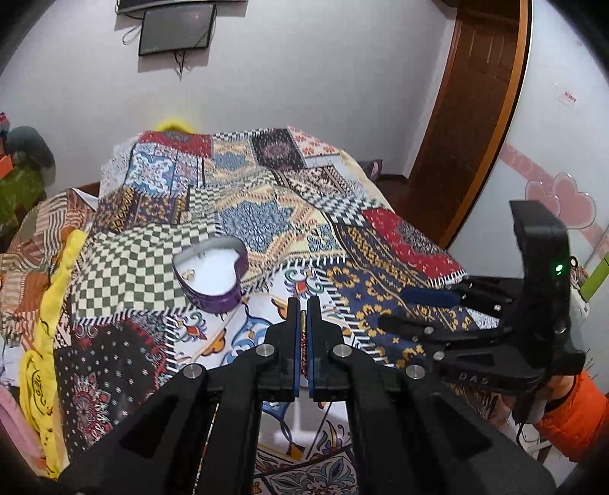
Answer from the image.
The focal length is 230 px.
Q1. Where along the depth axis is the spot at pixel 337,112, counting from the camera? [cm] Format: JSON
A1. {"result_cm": 147.1}

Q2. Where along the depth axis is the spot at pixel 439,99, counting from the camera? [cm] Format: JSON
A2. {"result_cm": 152.6}

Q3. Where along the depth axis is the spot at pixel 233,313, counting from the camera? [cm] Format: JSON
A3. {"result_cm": 25.6}

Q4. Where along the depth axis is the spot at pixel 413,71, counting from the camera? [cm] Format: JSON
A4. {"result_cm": 138.3}

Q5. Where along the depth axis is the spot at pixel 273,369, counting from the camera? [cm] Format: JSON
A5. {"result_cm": 7.4}

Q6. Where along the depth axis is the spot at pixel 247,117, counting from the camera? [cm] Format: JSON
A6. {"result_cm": 126.0}

